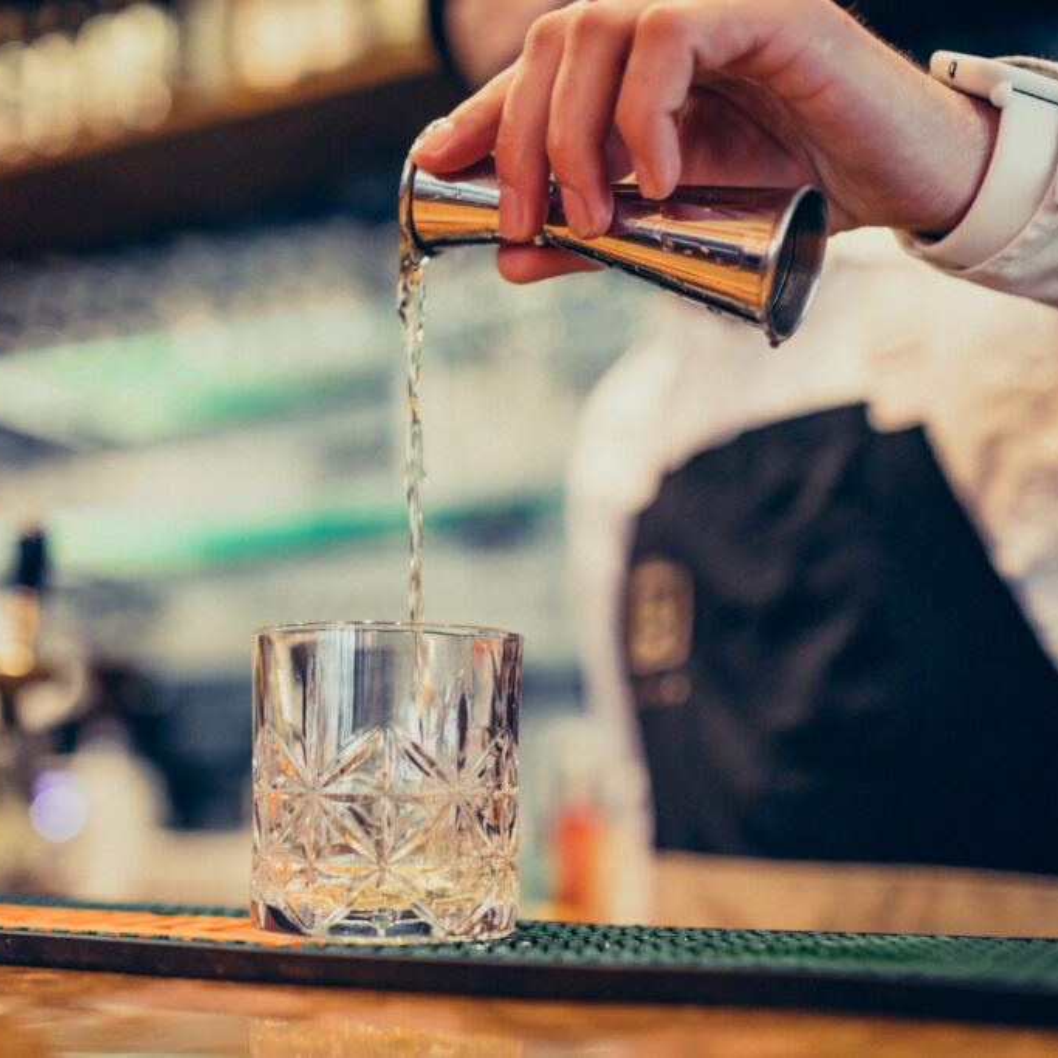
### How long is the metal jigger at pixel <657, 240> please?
0.125 m.

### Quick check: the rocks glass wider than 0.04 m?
Yes.

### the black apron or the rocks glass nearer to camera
The rocks glass.

